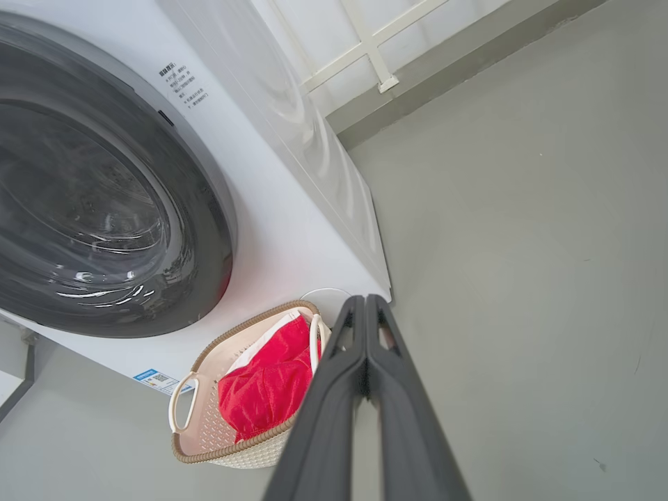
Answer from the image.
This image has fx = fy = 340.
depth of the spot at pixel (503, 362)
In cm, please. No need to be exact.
About 47 cm from the camera.
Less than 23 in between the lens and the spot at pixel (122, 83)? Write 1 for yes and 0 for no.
1
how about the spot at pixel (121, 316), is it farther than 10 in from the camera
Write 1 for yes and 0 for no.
1
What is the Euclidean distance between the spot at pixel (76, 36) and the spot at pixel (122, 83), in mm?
approx 65 mm
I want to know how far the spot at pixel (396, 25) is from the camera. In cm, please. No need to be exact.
Looks like 120 cm.
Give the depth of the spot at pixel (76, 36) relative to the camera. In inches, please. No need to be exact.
The spot at pixel (76, 36) sits about 15 in away.
